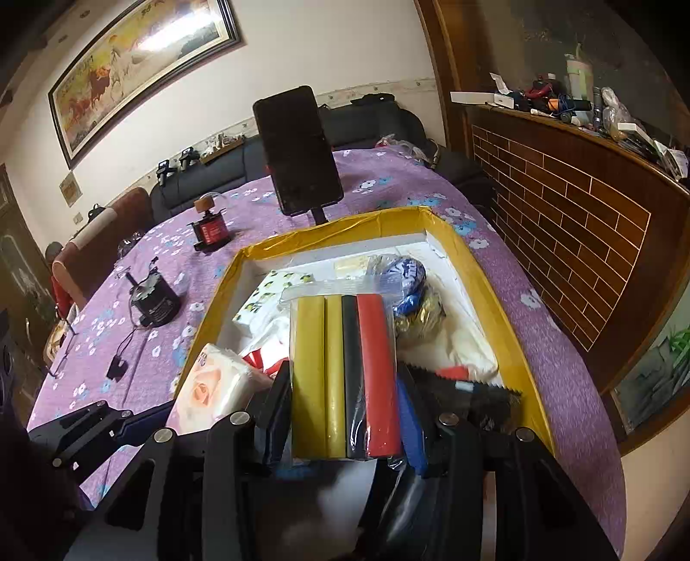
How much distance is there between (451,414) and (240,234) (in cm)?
44.1

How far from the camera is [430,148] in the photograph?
1.213 meters

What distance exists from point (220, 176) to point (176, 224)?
906 mm

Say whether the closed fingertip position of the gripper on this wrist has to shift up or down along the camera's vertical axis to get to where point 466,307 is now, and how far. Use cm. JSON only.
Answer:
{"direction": "up", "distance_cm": 2.8}

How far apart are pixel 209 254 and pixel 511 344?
0.440 metres

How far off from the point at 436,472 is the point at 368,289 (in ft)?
0.341

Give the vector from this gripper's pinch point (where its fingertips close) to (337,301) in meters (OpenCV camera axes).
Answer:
(-0.003, -0.035, 0.003)

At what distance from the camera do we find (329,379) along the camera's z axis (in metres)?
0.108

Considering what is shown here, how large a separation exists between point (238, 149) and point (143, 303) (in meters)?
1.450

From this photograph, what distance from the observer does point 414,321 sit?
0.172 m

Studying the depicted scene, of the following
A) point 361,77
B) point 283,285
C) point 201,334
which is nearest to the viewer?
point 201,334

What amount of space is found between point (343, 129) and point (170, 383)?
5.012 ft

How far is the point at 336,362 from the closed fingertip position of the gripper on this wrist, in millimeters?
19

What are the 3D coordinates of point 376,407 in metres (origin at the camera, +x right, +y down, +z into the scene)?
(0.015, 0.044, 0.100)

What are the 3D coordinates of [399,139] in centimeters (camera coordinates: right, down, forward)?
(32.2, -86.9, 124.4)

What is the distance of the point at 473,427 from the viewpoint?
7.2 centimetres

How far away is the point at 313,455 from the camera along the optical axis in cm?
9.2

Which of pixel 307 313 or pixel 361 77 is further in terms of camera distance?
pixel 361 77

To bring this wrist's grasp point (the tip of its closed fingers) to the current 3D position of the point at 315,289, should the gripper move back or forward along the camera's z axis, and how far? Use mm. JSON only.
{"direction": "forward", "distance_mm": 27}

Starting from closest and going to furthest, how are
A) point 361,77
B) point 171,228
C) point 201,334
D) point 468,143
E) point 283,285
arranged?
1. point 201,334
2. point 283,285
3. point 171,228
4. point 468,143
5. point 361,77

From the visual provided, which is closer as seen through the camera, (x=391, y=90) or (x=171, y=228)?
(x=171, y=228)

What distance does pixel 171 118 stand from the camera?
125.6 cm

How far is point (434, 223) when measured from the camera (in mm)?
246

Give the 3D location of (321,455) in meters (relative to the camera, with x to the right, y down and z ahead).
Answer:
(-0.008, 0.062, 0.092)

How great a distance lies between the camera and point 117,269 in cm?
57.5

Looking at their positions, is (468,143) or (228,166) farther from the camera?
(228,166)

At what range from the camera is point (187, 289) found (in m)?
0.348
